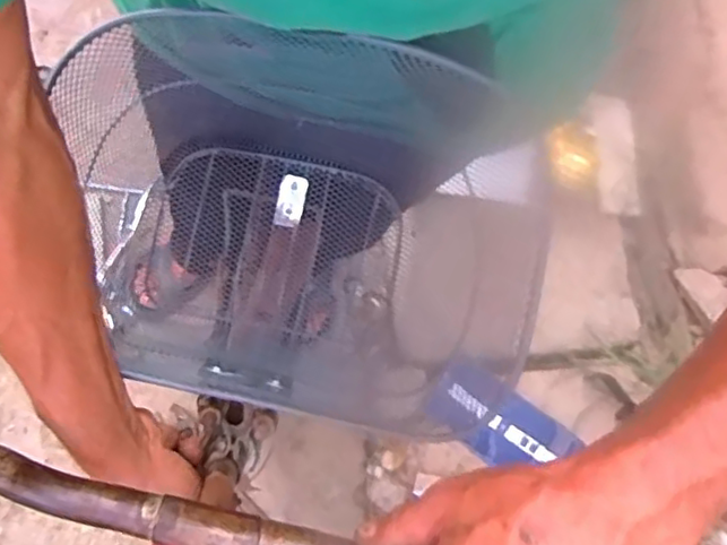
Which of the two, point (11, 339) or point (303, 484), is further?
point (303, 484)

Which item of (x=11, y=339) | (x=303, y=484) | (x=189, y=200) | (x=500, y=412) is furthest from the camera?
(x=500, y=412)

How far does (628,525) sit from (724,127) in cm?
141.0

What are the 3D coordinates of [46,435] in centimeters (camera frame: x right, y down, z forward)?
(-57.3, 29.6, 119.3)

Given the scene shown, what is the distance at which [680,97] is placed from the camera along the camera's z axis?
1574 mm

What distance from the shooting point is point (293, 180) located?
68.3 cm

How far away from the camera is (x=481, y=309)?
151.5cm

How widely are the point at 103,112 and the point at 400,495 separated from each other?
1.00 m

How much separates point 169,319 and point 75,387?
309mm

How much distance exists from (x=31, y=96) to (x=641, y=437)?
316mm

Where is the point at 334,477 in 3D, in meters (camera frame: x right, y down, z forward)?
(-0.061, 0.381, 1.311)

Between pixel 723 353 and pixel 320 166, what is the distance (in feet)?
1.36

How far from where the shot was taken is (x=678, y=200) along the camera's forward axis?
62.51 inches

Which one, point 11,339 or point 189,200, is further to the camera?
point 189,200

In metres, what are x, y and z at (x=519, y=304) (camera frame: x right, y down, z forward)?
(0.306, 0.068, 1.537)

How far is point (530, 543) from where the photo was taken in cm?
32.9

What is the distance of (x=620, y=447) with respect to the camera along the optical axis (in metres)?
0.34

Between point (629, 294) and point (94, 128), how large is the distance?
4.320 feet

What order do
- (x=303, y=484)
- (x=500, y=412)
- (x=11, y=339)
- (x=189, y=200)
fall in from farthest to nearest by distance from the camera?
(x=500, y=412) > (x=303, y=484) > (x=189, y=200) > (x=11, y=339)

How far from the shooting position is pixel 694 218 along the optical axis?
5.147ft

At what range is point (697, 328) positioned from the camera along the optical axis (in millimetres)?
1522

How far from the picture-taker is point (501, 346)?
1.50 meters

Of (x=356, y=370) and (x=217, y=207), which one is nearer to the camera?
(x=217, y=207)
